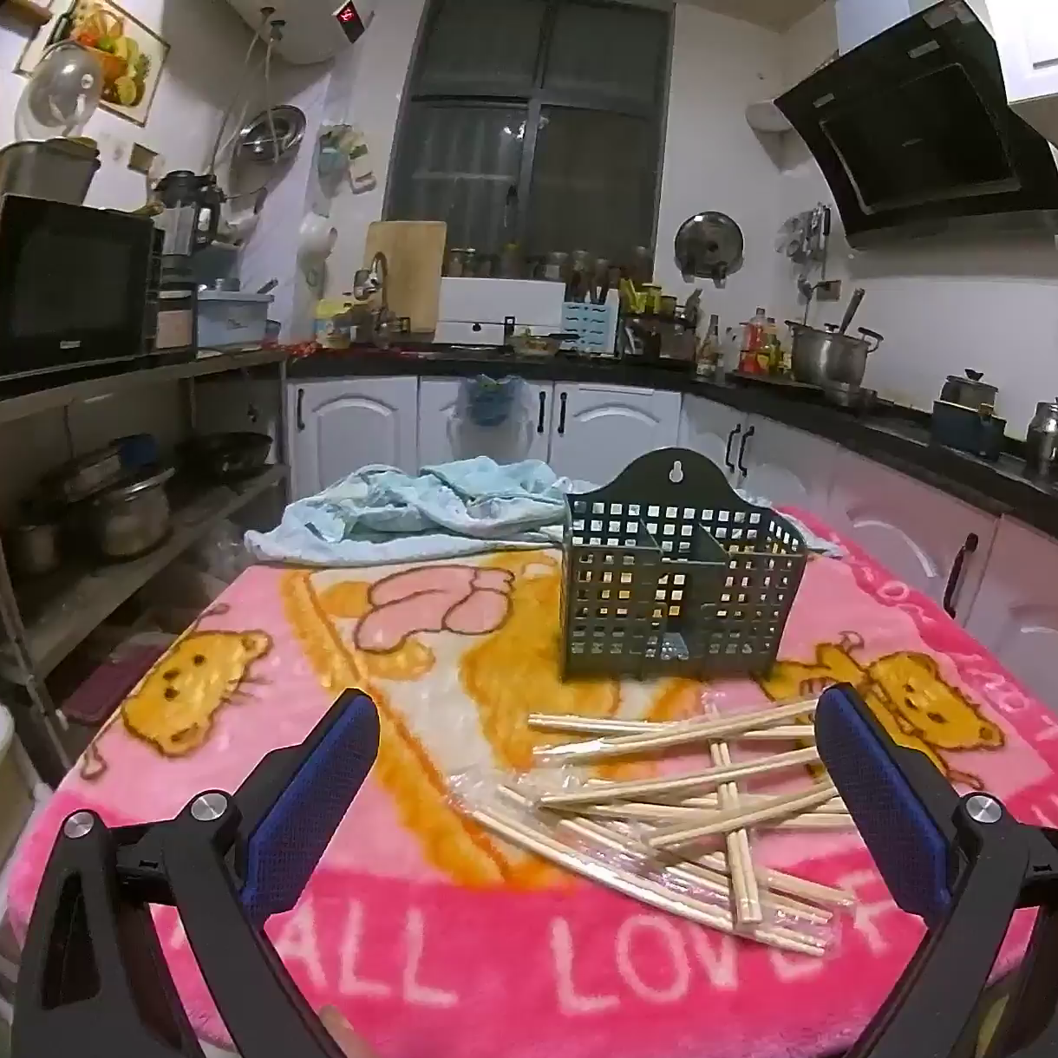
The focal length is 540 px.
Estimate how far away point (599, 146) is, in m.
1.81
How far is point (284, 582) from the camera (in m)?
0.47
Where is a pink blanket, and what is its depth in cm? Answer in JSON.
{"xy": [459, 981], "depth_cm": 16.4}
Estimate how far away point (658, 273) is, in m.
1.97
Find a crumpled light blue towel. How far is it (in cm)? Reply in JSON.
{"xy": [415, 512], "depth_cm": 59.8}
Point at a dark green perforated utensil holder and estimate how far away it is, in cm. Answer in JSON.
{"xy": [682, 577], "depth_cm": 38.0}
